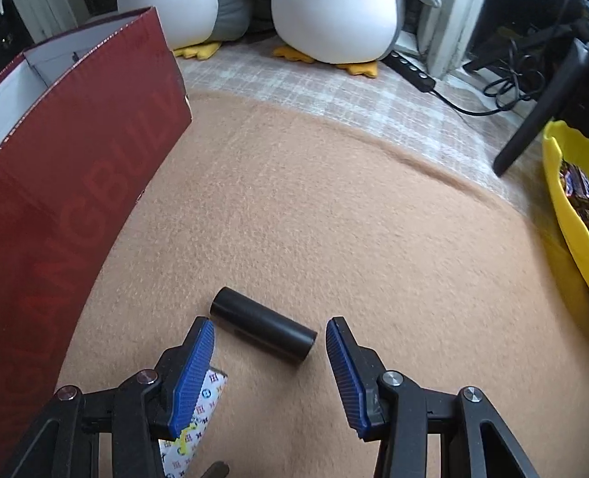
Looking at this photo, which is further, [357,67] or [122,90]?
[357,67]

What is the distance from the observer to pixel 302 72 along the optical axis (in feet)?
0.764

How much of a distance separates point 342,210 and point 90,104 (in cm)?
15.2

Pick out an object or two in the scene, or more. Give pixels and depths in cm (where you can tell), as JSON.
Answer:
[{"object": "patterned white packet", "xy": [202, 422], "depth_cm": 10.8}, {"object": "yellow bowl", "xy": [563, 217]}, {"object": "black cylinder", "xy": [262, 331], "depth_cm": 12.6}, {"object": "tan blanket", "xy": [359, 217], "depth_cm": 16.7}, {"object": "box", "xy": [39, 253], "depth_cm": 9.4}]

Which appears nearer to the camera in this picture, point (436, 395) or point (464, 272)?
point (436, 395)

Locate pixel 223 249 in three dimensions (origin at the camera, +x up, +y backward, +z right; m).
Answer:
(-0.006, -0.155, -0.040)

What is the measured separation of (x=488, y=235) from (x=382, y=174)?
0.295ft

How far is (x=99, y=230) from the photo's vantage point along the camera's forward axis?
0.449 feet

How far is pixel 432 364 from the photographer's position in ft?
0.431

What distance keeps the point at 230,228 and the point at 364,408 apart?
123mm

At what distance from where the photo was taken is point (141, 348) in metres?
0.129

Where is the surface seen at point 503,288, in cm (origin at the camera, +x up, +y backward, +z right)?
(-3.1, -15.0, 14.3)

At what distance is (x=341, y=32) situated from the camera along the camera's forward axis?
19.0 centimetres

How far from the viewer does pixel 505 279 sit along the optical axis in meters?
0.153

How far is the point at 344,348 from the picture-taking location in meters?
0.094

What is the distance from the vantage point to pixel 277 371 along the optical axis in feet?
0.424

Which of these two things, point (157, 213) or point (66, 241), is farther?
point (157, 213)

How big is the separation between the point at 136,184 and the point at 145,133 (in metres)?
0.034
